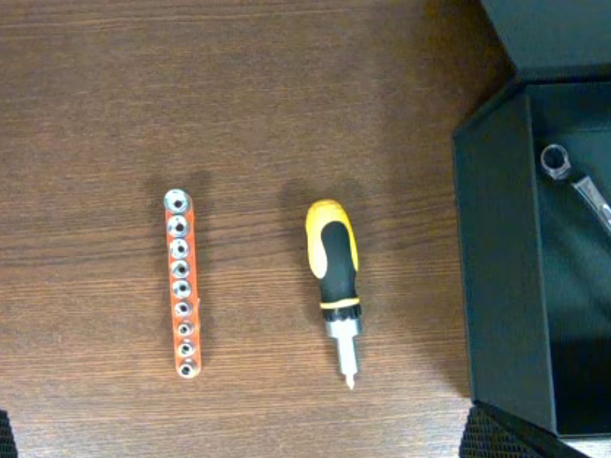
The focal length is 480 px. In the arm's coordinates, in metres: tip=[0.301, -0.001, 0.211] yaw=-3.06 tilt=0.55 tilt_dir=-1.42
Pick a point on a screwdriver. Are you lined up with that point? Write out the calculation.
Screwdriver: at (333, 248)
Going straight down, the gripper lands at: (254, 345)
Offset right in the picture ~ 0.048 m
Offset up in the picture ~ 0.061 m
Picture right, in the arm's axes = (cos(yaw), sin(yaw)) = (cos(-3.06), sin(-3.06)) = (-0.997, -0.082)
Picture up, in the arm's axes = (-sin(yaw), cos(yaw)) = (0.082, -0.997)
Move = offset right * picture right + offset up * picture up = 0.048 * (-0.997, -0.082) + 0.061 * (0.082, -0.997) = (-0.043, -0.065) m
Target = tip + move = (0.301, -0.001) + (-0.043, -0.065) = (0.258, -0.066) m
Distance to move = sqrt((-0.043)**2 + (-0.065)**2) = 0.078 m
Lined up (within 0.02 m)? 0.078 >= 0.02, so no
